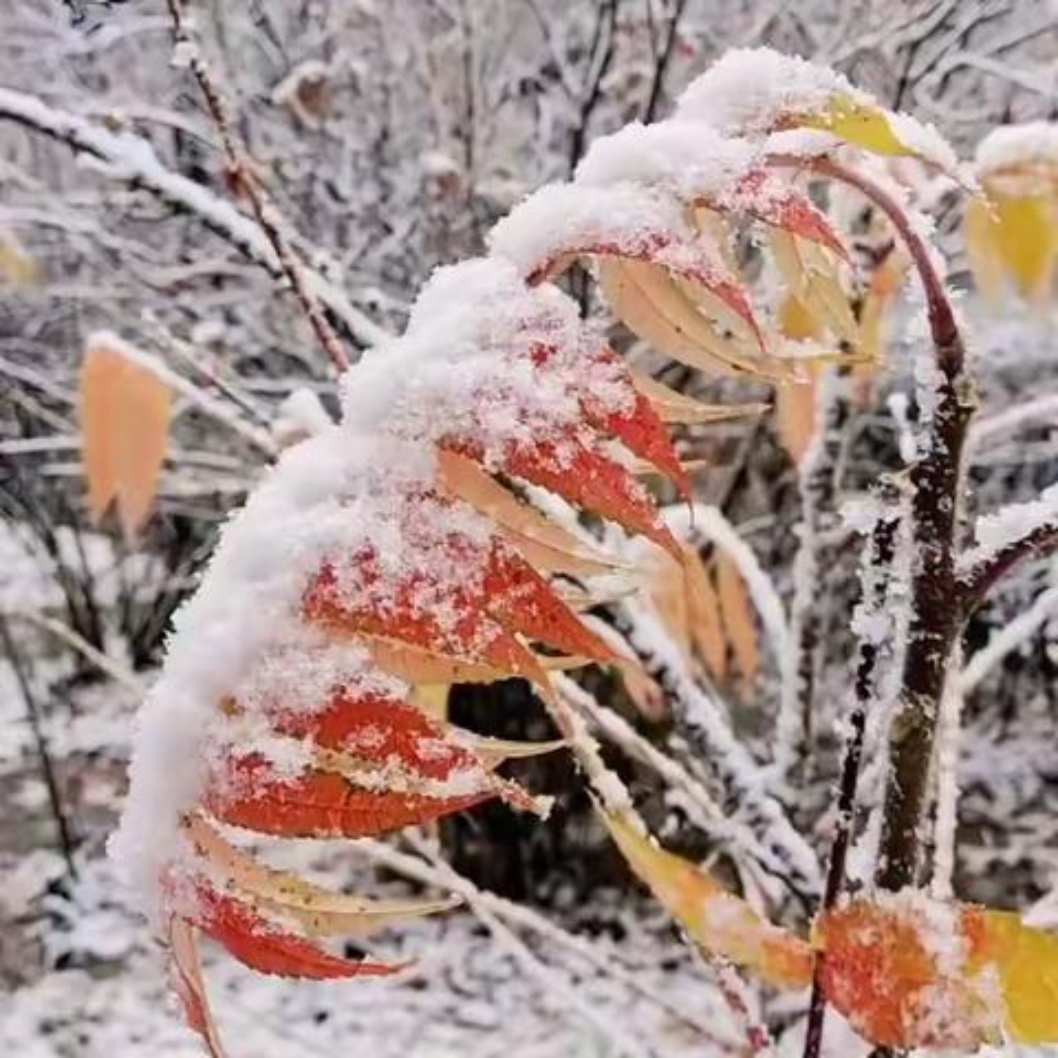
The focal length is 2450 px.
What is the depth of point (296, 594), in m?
0.492
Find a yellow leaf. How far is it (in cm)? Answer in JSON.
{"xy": [303, 891], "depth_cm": 50.0}
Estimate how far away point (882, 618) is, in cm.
63.0
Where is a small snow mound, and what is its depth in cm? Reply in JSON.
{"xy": [759, 91], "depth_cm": 55.9}
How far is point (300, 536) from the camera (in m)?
0.495
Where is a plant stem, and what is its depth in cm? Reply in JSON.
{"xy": [929, 547], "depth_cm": 62.0}
